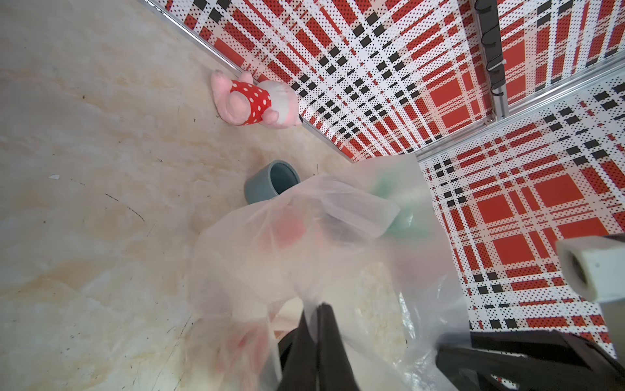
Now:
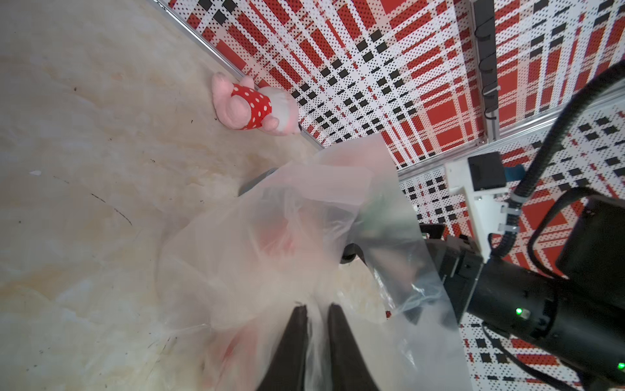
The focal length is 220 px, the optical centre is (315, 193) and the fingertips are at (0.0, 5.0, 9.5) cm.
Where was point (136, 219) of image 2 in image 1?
[148, 215]
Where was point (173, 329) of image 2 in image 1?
[189, 316]
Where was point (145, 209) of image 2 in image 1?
[156, 206]
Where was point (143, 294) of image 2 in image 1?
[159, 284]
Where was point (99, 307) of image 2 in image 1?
[120, 296]
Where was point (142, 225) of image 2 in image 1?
[154, 221]
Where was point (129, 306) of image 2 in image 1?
[147, 295]
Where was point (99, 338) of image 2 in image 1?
[122, 324]
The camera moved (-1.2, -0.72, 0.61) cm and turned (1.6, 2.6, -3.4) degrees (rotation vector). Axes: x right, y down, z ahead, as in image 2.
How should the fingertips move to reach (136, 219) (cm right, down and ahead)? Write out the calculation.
Same point in image 1: (148, 215)
Lens distortion: small
Corrected for the turn = (148, 215) rotated by (-1.6, -2.6, 3.4) degrees = (130, 211)
Shift in y = 211 − 219 = -8 px, too small to triangulate
Estimated depth ≈ 25.5 cm
Right of the camera ≈ -20.8 cm
Down from the camera ≈ 2.8 cm
Offset = (right, down, depth) − fingertips = (-20.8, 2.8, 25.5) − (0.0, 5.0, 9.5) = (-20.8, -2.2, 16.0) cm
Is that point where the fingertips would close? no
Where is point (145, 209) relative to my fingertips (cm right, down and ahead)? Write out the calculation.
Same point in image 1: (156, 206)
Lens distortion: small
Corrected for the turn = (156, 206) rotated by (-1.6, -2.6, 3.4) degrees = (139, 203)
Shift in x = 139 − 145 = -6 px, too small to triangulate
Estimated depth ≈ 26.4 cm
Right of the camera ≈ -20.5 cm
Down from the camera ≈ 1.8 cm
Offset = (right, down, depth) − fingertips = (-20.5, 1.8, 26.4) − (0.0, 5.0, 9.5) = (-20.5, -3.2, 16.9) cm
Is that point where the fingertips would close? no
